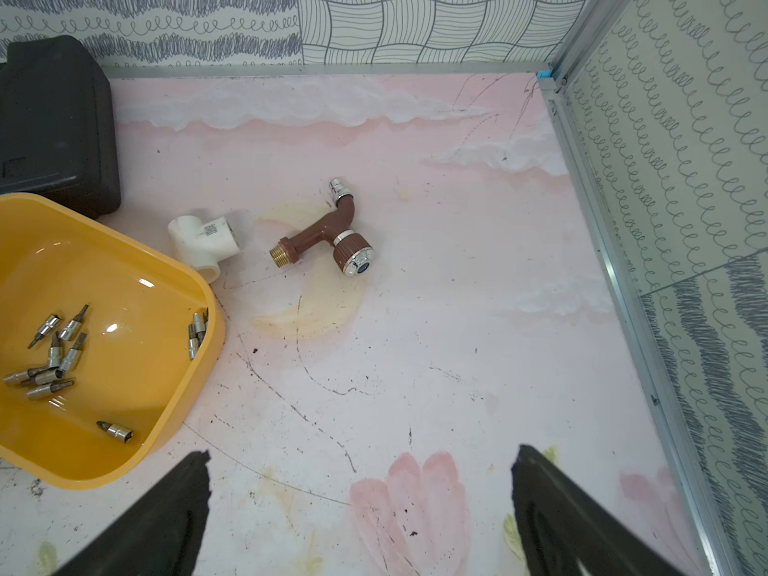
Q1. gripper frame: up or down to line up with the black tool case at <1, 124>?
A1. up

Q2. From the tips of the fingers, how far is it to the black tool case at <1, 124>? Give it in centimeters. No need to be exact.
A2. approx. 44 centimetres

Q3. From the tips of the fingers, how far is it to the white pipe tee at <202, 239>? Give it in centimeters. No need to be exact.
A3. approx. 28 centimetres

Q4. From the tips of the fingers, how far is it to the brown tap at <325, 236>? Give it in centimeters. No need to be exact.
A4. approx. 26 centimetres

